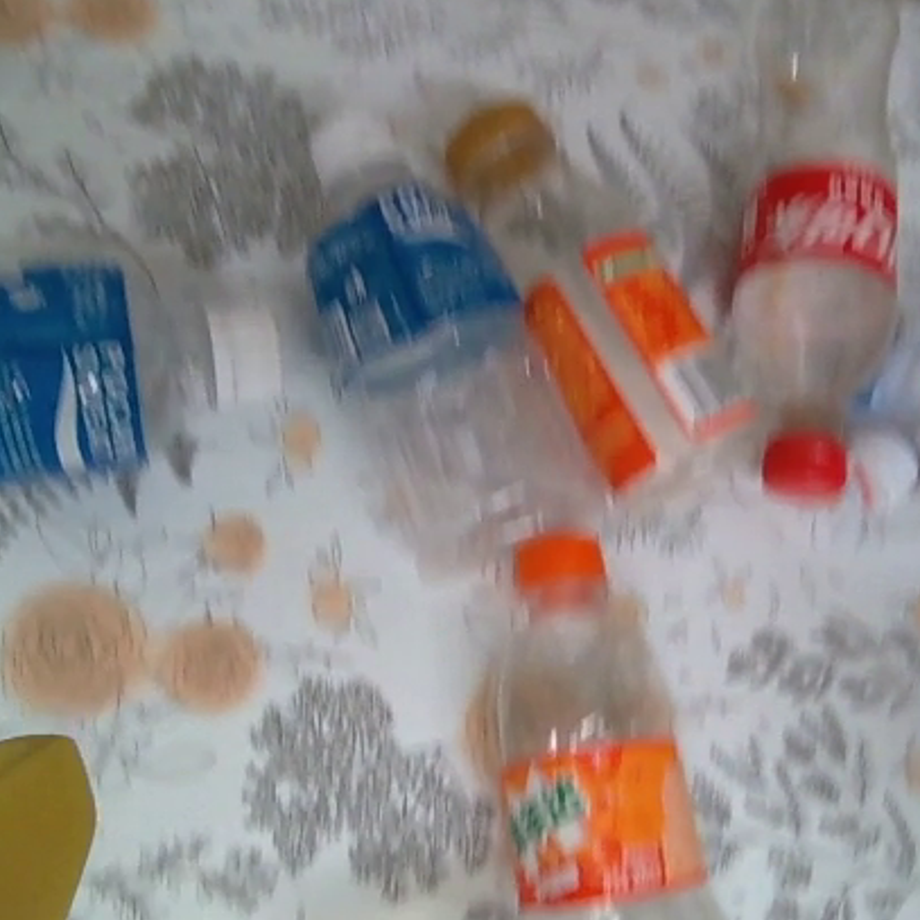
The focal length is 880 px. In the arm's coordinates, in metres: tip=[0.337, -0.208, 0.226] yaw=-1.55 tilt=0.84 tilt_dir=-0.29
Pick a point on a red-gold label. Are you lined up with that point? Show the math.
Red-gold label: at (600, 817)
Going straight down, the gripper lands at: (313, 765)
Offset right in the picture ≈ 0.074 m
Offset up in the picture ≈ -0.015 m
Picture right, in the arm's axes = (cos(yaw), sin(yaw)) = (cos(-1.55), sin(-1.55)) = (0.021, -1.000)
Picture up, in the arm's axes = (-sin(yaw), cos(yaw)) = (1.000, 0.021)
Move = offset right × picture right + offset up × picture up = 0.074 × (0.021, -1.000) + (-0.015) × (1.000, 0.021) = (-0.013, -0.074) m
Target = tip + move = (0.337, -0.208) + (-0.013, -0.074) = (0.324, -0.282) m
Distance to move = √((-0.013)² + (-0.074)²) = 0.075 m
Lined up (within 0.02 m)? 0.075 ≥ 0.02, so no
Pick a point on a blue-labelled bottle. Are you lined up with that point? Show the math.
Blue-labelled bottle: at (484, 462)
Going straight down, the gripper lands at: (313, 765)
Offset right in the picture ≈ 0.049 m
Offset up in the picture ≈ 0.097 m
Picture right, in the arm's axes = (cos(yaw), sin(yaw)) = (cos(-1.55), sin(-1.55)) = (0.021, -1.000)
Picture up, in the arm's axes = (-sin(yaw), cos(yaw)) = (1.000, 0.021)
Move = offset right × picture right + offset up × picture up = 0.049 × (0.021, -1.000) + 0.097 × (1.000, 0.021) = (0.098, -0.047) m
Target = tip + move = (0.337, -0.208) + (0.098, -0.047) = (0.435, -0.255) m
Distance to move = √(0.098² + (-0.047)²) = 0.109 m
Lined up (within 0.02 m)? 0.109 ≥ 0.02, so no
